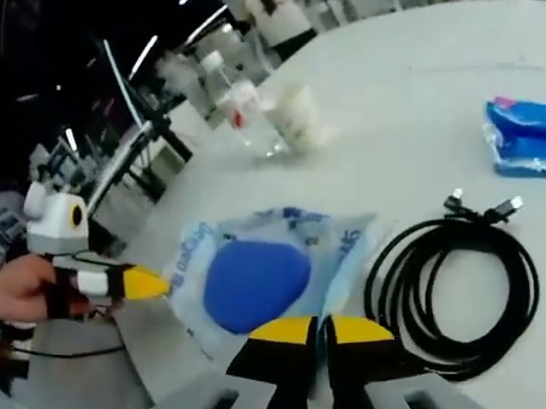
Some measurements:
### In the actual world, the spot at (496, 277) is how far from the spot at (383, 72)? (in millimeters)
377 mm

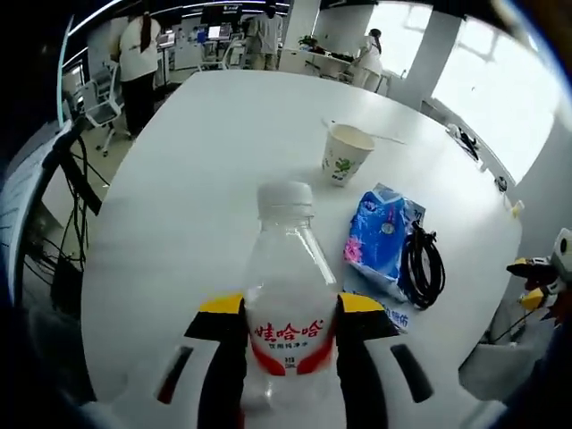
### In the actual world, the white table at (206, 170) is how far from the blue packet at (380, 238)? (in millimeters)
264 mm

